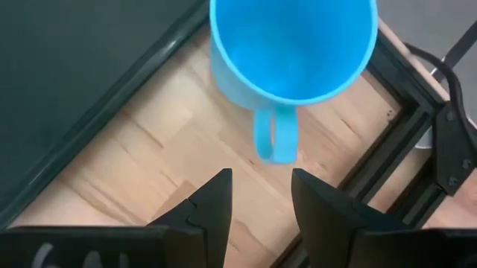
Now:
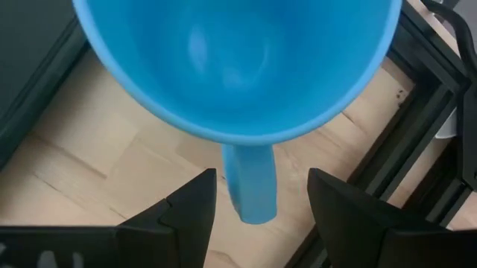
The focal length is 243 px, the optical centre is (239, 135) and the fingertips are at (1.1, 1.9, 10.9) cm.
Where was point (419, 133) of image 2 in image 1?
[402, 142]
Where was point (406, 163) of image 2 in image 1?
[392, 163]
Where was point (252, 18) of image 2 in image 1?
[284, 46]
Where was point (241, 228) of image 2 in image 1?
[258, 201]
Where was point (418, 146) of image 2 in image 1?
[402, 151]
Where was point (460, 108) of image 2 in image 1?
[434, 126]
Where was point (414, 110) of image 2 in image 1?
[400, 125]
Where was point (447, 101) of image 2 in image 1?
[424, 120]
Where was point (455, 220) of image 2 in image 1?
[432, 220]
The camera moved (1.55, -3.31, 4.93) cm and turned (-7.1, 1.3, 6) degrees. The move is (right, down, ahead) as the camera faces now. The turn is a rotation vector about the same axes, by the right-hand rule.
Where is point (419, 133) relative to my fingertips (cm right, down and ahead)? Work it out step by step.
Same point in image 1: (402, 142)
Lens distortion: small
With the camera's turn undone = (402, 142) rotated by (7.1, -1.3, -6) degrees = (394, 95)
Shift in y = 95 − 133 = -38 px
Pixels from centre = 95 − 135 = -40 px
Depth = (focal length × move down − pixels from centre × move ahead) / shift = (243 × (-3.31) − (-40) × 4.93) / (-38) = (-804.33 − (-197.2)) / (-38) = -607.13 / (-38) = 16.0 cm
Right of the camera ≈ 12.0 cm
Down from the camera ≈ -0.2 cm
Offset = (right, down, depth) − fingertips = (12.0, -0.2, 16.0) − (1.1, 1.9, 10.9) = (10.9, -2.1, 5.1) cm
Between the fingers? no
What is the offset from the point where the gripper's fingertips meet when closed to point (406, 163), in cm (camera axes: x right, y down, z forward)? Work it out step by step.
Same point in image 1: (392, 163)
Lens distortion: small
With the camera's turn undone = (392, 163) rotated by (7.1, -1.3, -6) degrees = (385, 117)
Shift in y = 117 − 163 = -46 px
Pixels from centre = 117 − 135 = -18 px
Depth = (focal length × move down − pixels from centre × move ahead) / shift = (243 × (-3.31) − (-18) × 4.93) / (-46) = (-804.33 − (-88.74)) / (-46) = -715.59 / (-46) = 15.6 cm
Right of the camera = (x − centre x) × depth / focal length = (406 − 239) × 15.6 / 243 = 10.7 cm
Down from the camera = (y − centre y) × depth / focal length = (163 − 135) × 15.6 / 243 = 1.8 cm
Offset = (right, down, depth) − fingertips = (10.7, 1.8, 15.6) − (1.1, 1.9, 10.9) = (9.6, -0.1, 4.7) cm
Between the fingers? no
